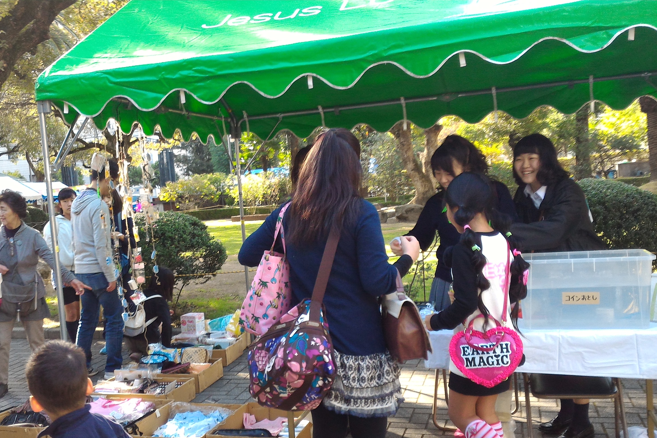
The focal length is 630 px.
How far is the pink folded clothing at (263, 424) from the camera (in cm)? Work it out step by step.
Opposite edges: (243, 417), (287, 421)
Physical size ≈ 29.5 cm
Size in pixels = √((287 − 243)² + (421 − 417)²) = 44 px
Distance from the camera = focal length × physical size ÷ size in pixels = 630 × 29.5 ÷ 44 = 422.4 cm
